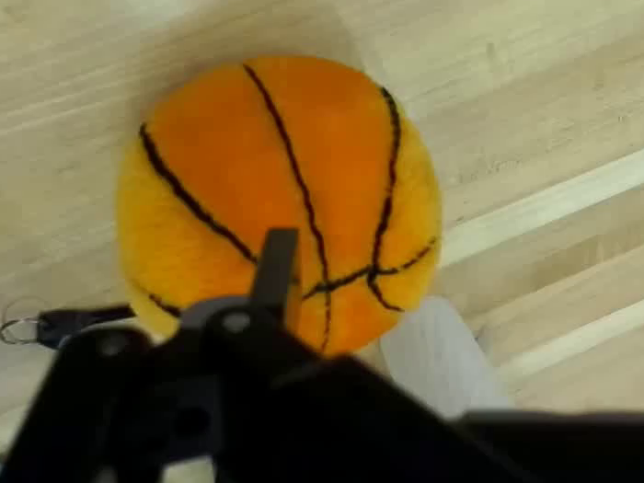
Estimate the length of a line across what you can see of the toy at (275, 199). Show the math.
Actual size ≈ 12.5 cm
Opposite edges: (120, 180), (440, 221)
Apparent size = √((440 - 120)² + (221 - 180)²) = 323 px
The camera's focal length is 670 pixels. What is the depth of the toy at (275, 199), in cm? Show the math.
Distance = focal length · actual size / apparent size = 670 · 12.5 / 323 = 25.9 cm
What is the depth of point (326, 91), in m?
0.260
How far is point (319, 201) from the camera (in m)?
0.244
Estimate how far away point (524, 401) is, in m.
0.502
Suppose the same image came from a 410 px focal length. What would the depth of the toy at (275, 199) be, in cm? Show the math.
Distance = focal length · actual size / apparent size = 410 · 12.5 / 323 = 15.9 cm
